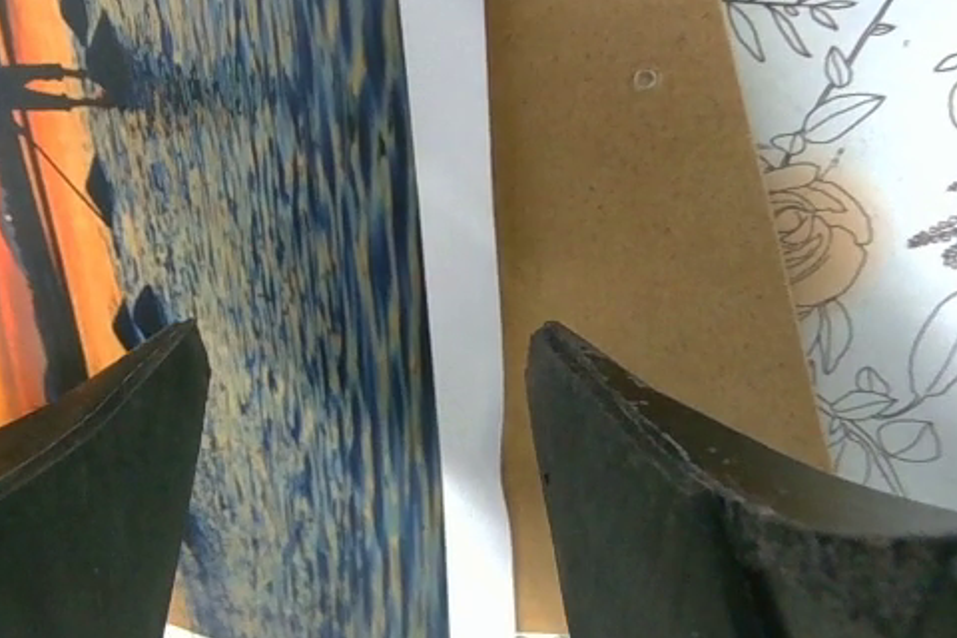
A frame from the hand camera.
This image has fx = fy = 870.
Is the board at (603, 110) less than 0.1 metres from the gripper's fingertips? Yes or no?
Yes.
